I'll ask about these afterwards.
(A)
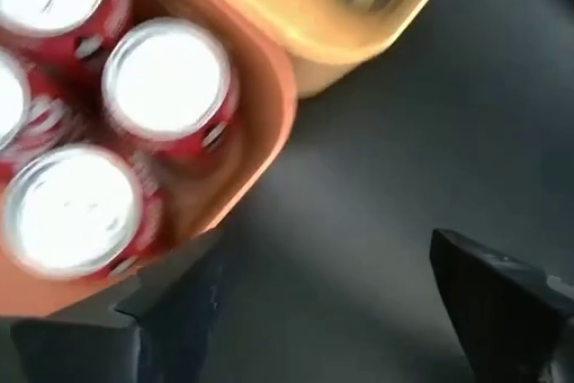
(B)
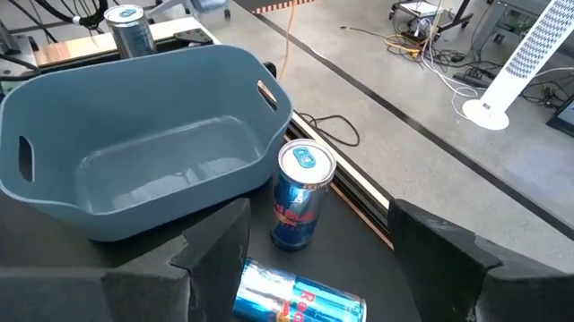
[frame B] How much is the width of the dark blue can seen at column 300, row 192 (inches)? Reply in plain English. Looks like 1.8 in.
